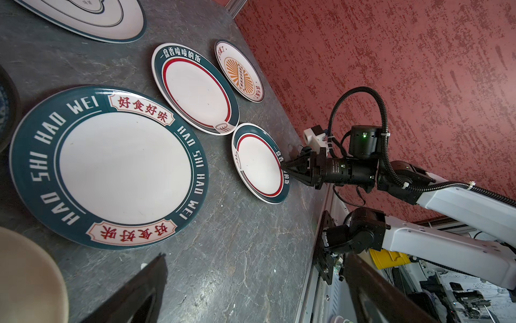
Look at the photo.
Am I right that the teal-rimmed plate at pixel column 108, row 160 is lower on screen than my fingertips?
no

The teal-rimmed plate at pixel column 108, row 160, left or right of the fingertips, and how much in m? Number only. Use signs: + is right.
-0.158

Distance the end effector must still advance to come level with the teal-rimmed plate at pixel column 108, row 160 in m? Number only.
0.116

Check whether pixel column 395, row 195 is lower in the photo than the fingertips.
no

